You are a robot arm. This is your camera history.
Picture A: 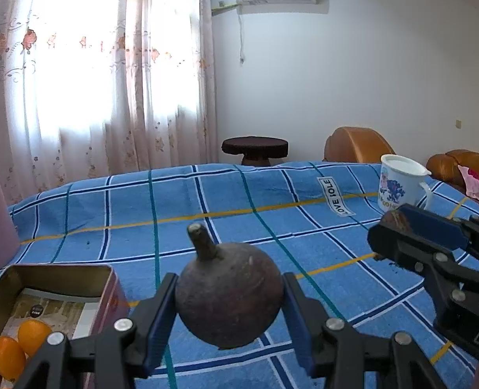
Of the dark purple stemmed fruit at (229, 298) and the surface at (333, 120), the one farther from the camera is the surface at (333, 120).
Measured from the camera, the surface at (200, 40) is 195 centimeters away.
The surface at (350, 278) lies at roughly 23 centimeters from the camera.
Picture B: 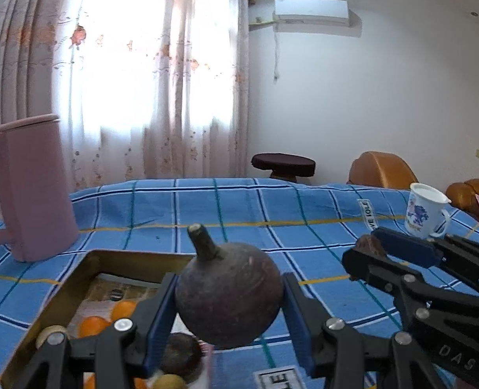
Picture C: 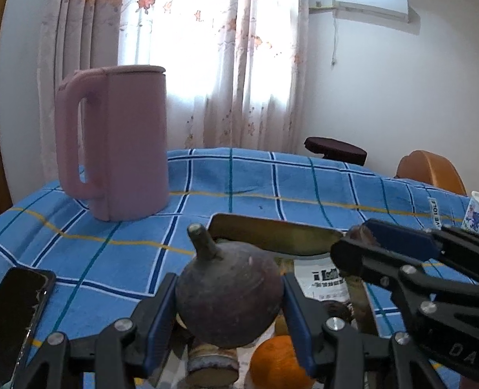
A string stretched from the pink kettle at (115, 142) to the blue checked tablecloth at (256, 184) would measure 24 centimeters.
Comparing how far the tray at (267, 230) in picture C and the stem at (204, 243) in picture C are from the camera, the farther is the tray.
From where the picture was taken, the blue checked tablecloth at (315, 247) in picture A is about 29 centimeters away.
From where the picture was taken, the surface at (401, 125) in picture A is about 209 centimeters away.
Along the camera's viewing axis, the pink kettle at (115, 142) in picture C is 27 centimeters out.
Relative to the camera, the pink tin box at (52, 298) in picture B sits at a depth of 15 centimeters.
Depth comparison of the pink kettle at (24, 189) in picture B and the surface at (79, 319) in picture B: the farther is the pink kettle at (24, 189) in picture B.
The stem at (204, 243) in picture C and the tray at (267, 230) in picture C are 18 centimeters apart.
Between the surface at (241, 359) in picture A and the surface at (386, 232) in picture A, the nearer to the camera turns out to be the surface at (386, 232) in picture A.
